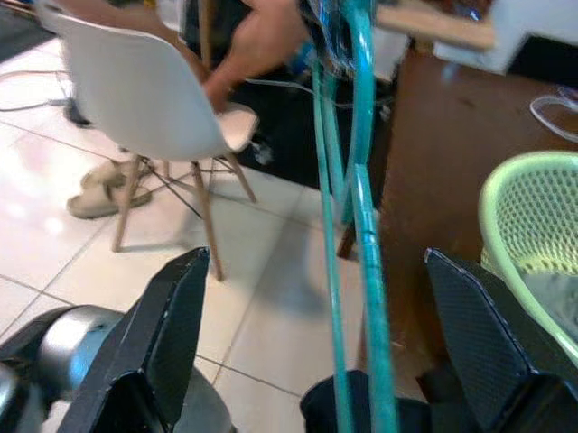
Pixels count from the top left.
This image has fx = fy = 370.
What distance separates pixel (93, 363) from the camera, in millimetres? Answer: Maybe 69 millimetres.
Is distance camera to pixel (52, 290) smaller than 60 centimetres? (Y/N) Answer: N
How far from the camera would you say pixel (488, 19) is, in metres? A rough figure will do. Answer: Somewhere near 1.07 metres.
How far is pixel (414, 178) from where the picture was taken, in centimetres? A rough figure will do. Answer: It's roughly 47 centimetres from the lens.
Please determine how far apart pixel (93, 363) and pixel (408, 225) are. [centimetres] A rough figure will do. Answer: ~38 centimetres
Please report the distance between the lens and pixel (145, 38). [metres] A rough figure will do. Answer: Around 0.60 metres.
